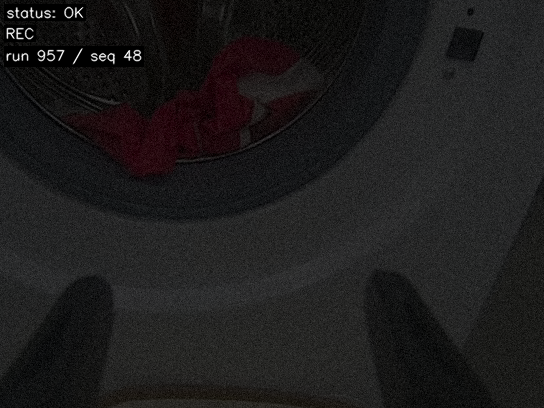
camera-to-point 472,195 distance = 19.3 inches.
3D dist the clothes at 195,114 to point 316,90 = 4.0 inches.
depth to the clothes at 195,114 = 20.8 inches.
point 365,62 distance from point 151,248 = 8.4 inches.
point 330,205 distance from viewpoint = 19.7 inches.
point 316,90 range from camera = 19.9 inches.
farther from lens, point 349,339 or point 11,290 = Point 349,339.
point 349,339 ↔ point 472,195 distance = 6.3 inches.
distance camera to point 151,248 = 19.6 inches.
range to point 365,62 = 17.7 inches.
